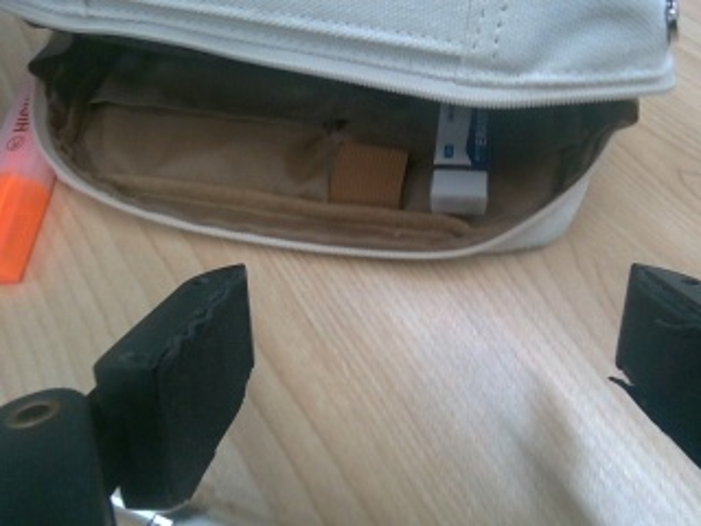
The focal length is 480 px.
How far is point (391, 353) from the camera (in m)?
0.149
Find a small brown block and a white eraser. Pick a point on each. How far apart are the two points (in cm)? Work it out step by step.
Small brown block: pixel (369, 172), depth ≈ 16.6 cm
White eraser: pixel (463, 165), depth ≈ 15.7 cm
Difference in the image plane ≈ 3.2 cm
Depth difference = 16.6 - 15.7 = 0.9 cm
Straight-line distance = √(difference in the image plane² + depth difference²) = √(3.2² + 0.9²) = 3.3 cm
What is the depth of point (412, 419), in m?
0.139
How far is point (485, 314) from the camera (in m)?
0.151
